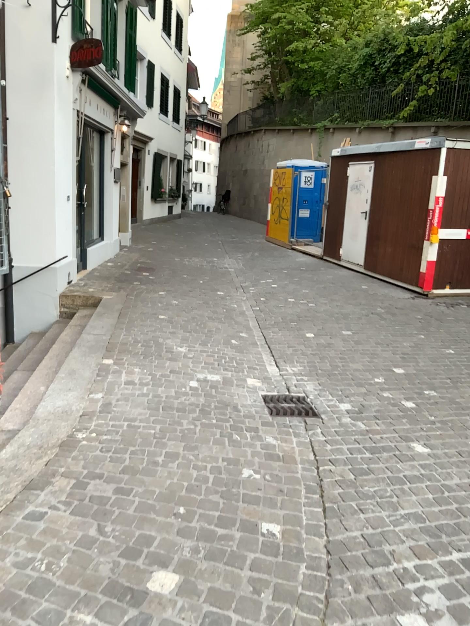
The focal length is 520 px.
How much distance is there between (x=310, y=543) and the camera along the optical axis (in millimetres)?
2412

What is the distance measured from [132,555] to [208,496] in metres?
0.56

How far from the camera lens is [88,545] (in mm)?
2240

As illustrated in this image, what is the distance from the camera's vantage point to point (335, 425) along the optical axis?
3703 millimetres

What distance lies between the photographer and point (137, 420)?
3.43 metres

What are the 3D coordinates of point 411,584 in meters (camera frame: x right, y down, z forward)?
(0.73, 1.14, 2.18)

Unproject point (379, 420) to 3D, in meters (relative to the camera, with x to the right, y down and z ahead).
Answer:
(1.04, 0.80, 3.81)

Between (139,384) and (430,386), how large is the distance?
247 centimetres

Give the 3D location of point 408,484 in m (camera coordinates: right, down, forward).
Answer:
(0.97, 0.98, 2.96)

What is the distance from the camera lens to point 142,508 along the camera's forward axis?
2516 millimetres

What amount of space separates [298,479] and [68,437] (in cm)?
137

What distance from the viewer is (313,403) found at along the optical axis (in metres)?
4.09

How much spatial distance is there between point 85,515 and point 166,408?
1.31 metres

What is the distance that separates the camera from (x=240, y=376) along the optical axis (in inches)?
179

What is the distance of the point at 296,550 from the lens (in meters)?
2.36

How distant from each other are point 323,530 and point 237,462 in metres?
0.71

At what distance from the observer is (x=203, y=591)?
2053 mm
